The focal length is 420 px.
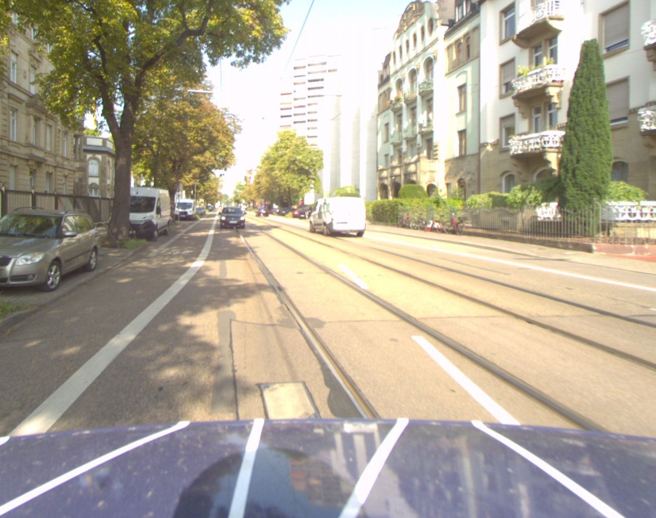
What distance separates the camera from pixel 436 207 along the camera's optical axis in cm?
3060

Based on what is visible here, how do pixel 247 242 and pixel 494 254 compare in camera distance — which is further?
pixel 247 242

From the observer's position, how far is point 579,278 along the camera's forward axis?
11450 mm

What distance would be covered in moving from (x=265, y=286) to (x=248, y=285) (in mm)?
400

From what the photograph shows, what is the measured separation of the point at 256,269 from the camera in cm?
1100

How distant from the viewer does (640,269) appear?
42.9 feet

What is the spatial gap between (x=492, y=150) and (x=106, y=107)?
25.1 metres

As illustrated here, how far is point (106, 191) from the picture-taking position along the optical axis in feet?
154

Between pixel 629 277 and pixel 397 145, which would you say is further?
pixel 397 145

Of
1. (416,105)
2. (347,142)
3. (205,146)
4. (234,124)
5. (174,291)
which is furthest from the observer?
(347,142)

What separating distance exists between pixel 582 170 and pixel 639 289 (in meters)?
7.65

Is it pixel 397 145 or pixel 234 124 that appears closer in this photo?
pixel 234 124

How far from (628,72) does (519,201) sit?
812 centimetres

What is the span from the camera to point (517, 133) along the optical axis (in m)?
27.8

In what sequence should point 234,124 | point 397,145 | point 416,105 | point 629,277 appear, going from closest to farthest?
1. point 629,277
2. point 234,124
3. point 416,105
4. point 397,145

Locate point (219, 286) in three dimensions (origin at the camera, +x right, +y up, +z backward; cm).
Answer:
(-229, -56, -866)

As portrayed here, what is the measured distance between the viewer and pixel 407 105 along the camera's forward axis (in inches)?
1613

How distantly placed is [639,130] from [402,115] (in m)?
25.0

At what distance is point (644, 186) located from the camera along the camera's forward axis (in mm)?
20608

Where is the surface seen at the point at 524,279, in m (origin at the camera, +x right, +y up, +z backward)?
(4.40, -0.40, -10.87)

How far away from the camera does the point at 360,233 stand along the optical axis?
2029 centimetres

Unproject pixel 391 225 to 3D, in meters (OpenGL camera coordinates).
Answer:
(4.25, 2.53, -31.41)

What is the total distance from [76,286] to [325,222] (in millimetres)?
14475
